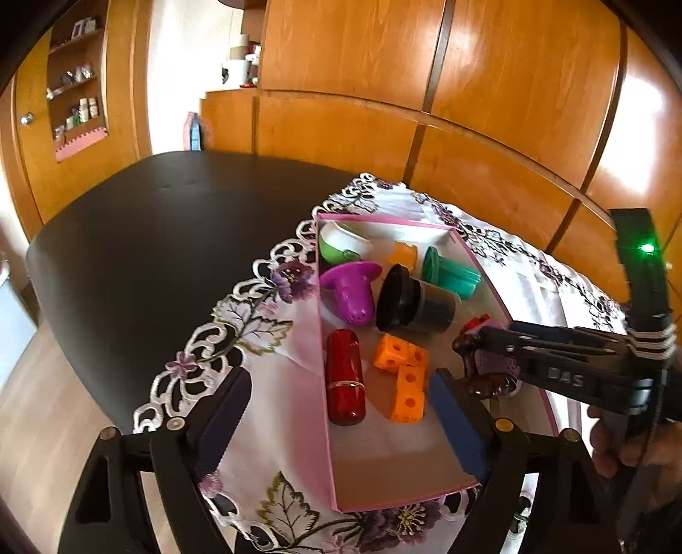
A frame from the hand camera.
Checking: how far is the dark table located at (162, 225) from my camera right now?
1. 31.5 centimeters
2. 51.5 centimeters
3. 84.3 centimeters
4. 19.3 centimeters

1.

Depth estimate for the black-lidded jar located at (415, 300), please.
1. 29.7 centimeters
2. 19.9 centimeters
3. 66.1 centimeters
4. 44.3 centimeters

2.

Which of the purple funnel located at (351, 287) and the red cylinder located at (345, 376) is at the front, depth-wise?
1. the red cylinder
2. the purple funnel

1.

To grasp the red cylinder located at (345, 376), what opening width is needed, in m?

0.025 meters.

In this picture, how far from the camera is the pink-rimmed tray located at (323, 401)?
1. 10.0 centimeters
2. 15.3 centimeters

2.

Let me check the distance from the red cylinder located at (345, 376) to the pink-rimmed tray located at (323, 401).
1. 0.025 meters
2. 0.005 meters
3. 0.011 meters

1.

